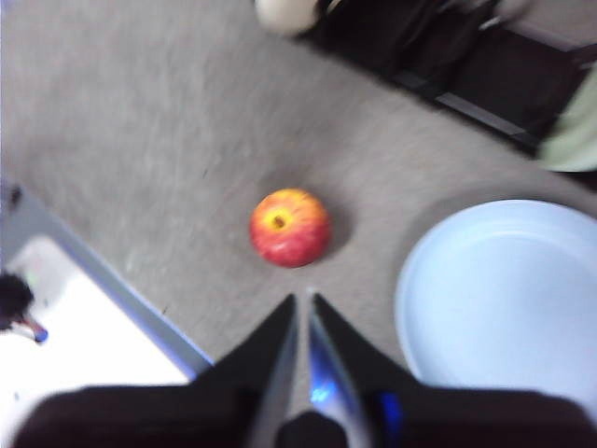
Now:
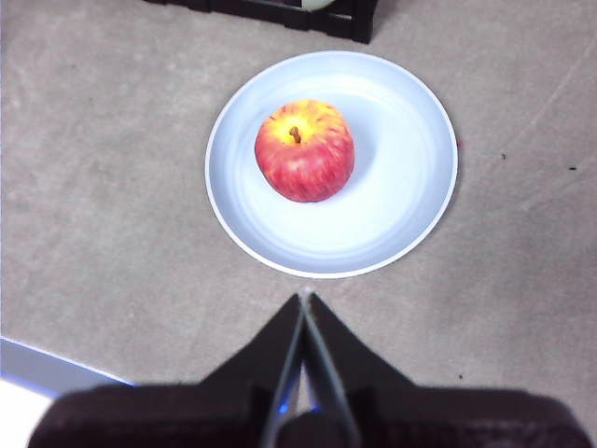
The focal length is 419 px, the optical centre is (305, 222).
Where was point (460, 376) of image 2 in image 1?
out of view
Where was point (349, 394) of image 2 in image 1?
on the gripper
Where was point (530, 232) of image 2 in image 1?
out of view
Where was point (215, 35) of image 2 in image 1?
[446, 132]
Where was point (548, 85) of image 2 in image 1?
out of view
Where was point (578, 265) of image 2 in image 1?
out of view
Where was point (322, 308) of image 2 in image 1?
on the gripper
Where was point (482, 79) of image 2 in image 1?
out of view
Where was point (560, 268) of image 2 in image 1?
out of view
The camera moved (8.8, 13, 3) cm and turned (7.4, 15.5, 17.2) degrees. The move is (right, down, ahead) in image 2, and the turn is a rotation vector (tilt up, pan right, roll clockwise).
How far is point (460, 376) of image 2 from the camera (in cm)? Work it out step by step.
Match in image 1: out of view, so can't triangulate
Depth by eye ≈ 29.6 cm
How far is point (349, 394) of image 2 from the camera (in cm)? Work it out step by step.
Match in image 1: it moves with the camera, so can't triangulate
Depth by eye ≈ 7.3 cm
